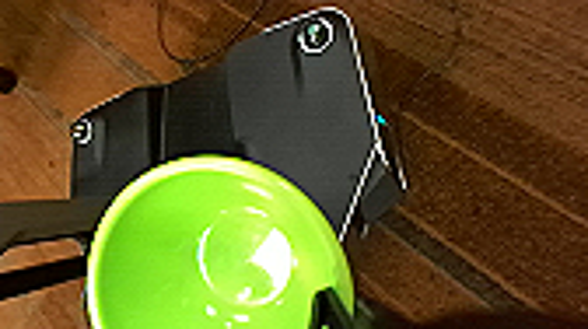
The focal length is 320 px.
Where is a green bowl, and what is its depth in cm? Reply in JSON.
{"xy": [218, 253], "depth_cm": 16.5}
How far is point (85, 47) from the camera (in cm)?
110.2
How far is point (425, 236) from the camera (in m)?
0.667
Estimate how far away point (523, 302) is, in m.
0.611
